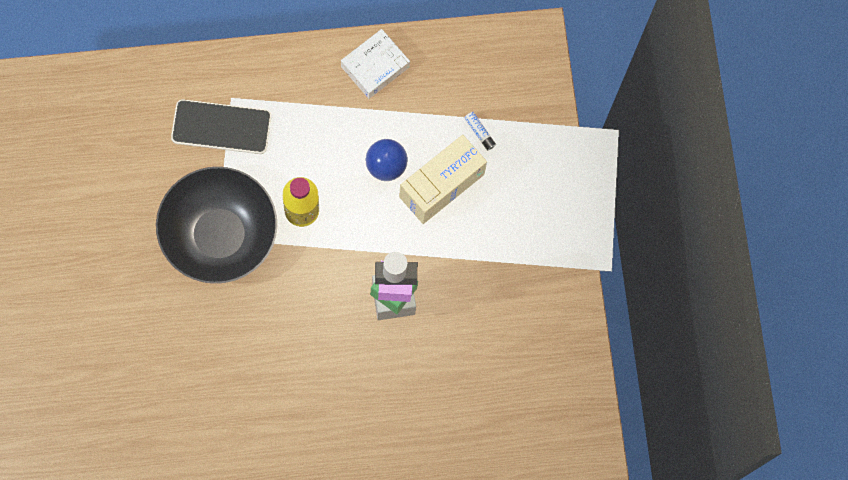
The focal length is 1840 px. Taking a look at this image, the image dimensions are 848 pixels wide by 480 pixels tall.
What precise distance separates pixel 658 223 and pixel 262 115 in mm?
746

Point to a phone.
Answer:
[221, 126]

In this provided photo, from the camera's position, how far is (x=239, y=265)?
2.85m

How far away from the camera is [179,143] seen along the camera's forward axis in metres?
2.90

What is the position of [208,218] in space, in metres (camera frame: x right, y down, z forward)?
(-0.336, -0.034, 2.877)

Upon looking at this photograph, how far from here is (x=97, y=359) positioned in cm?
281.8

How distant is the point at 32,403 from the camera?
2797 millimetres

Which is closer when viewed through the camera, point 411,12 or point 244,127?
point 244,127

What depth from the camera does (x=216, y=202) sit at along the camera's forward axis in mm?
2881

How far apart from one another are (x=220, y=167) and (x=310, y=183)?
0.15m

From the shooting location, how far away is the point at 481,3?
3758mm

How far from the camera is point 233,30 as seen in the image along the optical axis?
372.2cm

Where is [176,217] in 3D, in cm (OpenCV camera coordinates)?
(-38.4, -3.5, 285.7)

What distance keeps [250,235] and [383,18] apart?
3.264ft

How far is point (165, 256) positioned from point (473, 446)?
551 millimetres

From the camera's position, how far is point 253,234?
2868mm

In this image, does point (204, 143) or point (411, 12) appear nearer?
point (204, 143)
